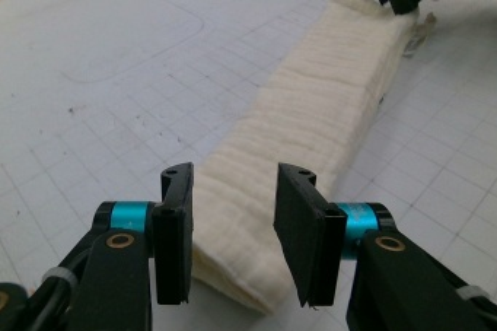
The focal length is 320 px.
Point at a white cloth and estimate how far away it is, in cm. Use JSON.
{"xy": [303, 126], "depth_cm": 19.1}
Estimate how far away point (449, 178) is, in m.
0.183
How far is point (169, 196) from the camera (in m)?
0.080
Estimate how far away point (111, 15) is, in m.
0.327
